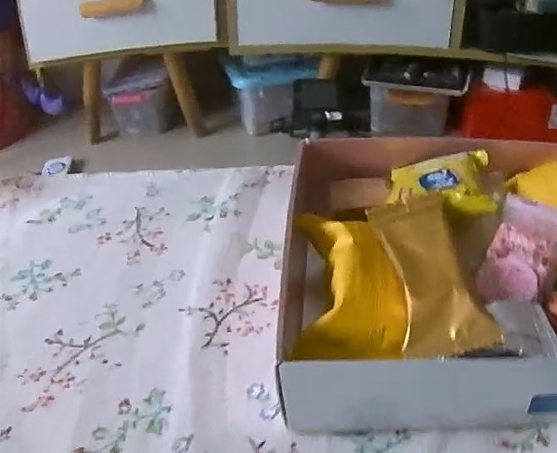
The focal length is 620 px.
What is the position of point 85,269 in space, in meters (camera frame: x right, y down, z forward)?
(-0.123, 0.022, 0.382)

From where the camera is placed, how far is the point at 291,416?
261 millimetres

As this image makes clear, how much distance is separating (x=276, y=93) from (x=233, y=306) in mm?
839

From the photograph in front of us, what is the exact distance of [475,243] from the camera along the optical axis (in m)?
0.298

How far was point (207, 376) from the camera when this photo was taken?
0.302 metres

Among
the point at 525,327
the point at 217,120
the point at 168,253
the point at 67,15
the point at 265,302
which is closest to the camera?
the point at 525,327

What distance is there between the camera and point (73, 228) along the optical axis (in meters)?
0.419

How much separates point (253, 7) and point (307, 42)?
0.113 meters

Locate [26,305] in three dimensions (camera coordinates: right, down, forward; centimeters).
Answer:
(-15.7, 4.1, 36.1)

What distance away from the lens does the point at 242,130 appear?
1.205 meters

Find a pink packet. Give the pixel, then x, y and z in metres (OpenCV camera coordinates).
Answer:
(520, 261), at (0.115, 0.014, 0.281)

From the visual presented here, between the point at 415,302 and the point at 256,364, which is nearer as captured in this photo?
the point at 415,302

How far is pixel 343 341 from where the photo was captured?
0.886ft

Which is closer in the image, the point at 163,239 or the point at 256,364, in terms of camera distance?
the point at 256,364

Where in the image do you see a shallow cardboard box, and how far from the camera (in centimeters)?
[453, 397], 24.6 centimeters

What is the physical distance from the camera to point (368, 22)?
1.005m

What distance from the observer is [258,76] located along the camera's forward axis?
1.121 m

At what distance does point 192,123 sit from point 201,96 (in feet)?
0.199

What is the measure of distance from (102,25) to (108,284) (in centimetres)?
80.5
